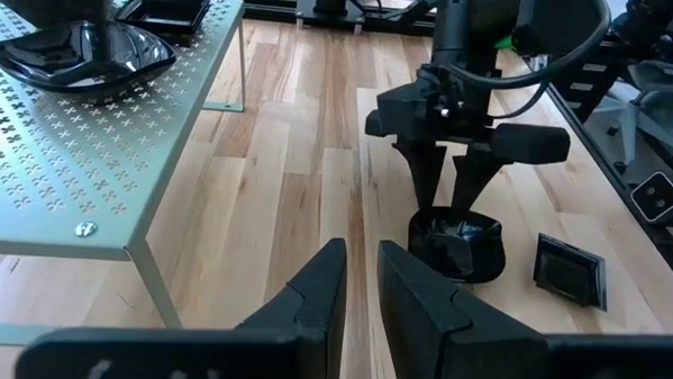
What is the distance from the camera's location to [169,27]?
29.1 centimetres

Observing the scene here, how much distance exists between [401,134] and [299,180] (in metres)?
0.14

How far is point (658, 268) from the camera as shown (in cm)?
36.6

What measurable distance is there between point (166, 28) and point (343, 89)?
0.961ft

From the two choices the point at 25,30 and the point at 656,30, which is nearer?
the point at 25,30

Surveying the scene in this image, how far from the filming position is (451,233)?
0.34 m

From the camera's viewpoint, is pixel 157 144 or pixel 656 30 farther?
pixel 656 30

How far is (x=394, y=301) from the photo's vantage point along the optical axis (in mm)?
87

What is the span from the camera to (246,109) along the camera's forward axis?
48.3cm

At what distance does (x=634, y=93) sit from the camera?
2160 mm

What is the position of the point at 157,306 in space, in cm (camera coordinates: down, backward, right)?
(7.1, -21.9, -10.9)

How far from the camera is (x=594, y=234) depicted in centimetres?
39.1

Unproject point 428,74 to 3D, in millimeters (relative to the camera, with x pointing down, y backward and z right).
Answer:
(-98, -314, 79)

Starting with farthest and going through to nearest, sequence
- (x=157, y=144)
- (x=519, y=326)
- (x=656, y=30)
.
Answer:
(x=656, y=30) > (x=157, y=144) > (x=519, y=326)

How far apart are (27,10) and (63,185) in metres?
0.19

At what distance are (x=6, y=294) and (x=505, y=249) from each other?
44.1 centimetres

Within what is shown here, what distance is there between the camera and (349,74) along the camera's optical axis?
0.57 metres

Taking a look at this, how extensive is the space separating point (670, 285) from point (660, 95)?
2.16 metres

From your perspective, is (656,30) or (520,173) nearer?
(520,173)

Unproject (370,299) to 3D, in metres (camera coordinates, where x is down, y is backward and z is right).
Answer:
(0.095, -0.313, 0.029)

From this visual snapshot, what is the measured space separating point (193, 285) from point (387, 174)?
23.6 centimetres

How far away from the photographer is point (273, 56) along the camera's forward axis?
0.59 m

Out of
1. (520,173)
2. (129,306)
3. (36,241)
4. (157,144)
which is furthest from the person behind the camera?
(520,173)
